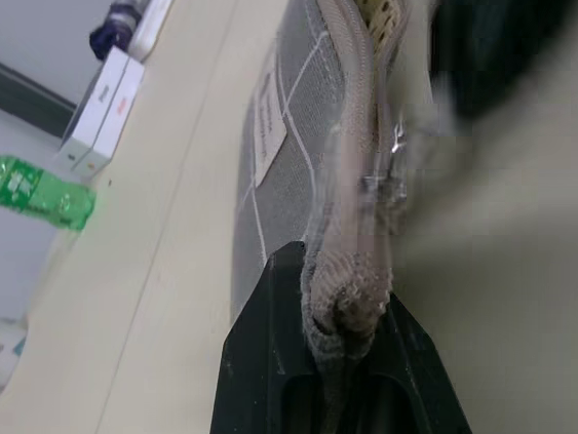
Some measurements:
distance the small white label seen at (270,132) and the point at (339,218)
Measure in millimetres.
94
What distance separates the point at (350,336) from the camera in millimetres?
62
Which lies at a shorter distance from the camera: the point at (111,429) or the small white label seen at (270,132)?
small white label seen at (270,132)
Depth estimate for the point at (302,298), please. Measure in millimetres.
66
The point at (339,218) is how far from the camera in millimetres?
67
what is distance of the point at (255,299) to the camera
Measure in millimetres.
69
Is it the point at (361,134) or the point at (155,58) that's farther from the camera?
point at (155,58)
